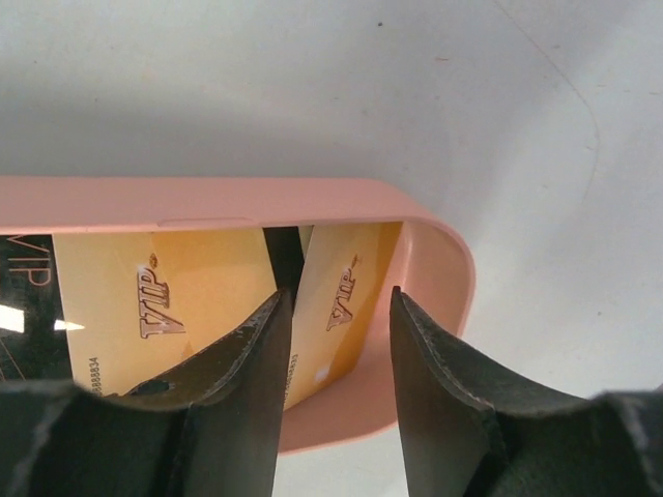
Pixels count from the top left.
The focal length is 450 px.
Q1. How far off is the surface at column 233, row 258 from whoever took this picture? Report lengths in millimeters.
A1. 151

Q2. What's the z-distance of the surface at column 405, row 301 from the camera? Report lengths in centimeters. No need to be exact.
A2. 13

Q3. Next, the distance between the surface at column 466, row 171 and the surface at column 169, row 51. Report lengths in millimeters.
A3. 122

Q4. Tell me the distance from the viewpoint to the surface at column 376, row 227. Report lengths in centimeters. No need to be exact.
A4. 17

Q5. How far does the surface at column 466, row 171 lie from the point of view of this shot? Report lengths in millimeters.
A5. 189

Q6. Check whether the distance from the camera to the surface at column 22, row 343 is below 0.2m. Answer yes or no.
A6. yes

